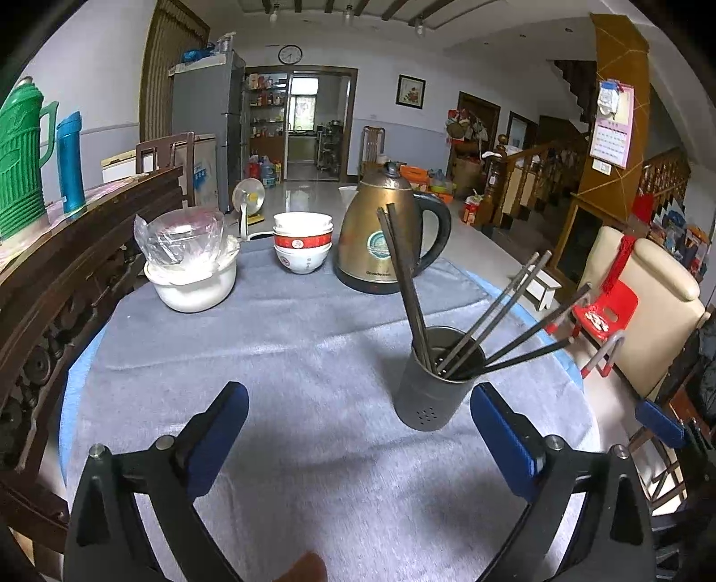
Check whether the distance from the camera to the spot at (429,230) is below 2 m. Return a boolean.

false

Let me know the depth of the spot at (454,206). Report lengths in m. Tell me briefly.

The spot at (454,206) sits 3.772 m from the camera.

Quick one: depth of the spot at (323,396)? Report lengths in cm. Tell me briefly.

From the lens, the spot at (323,396) is about 32.2 cm away.

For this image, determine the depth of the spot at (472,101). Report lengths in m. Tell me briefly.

The spot at (472,101) appears at a camera distance of 3.575 m.

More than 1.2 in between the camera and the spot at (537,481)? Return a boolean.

true

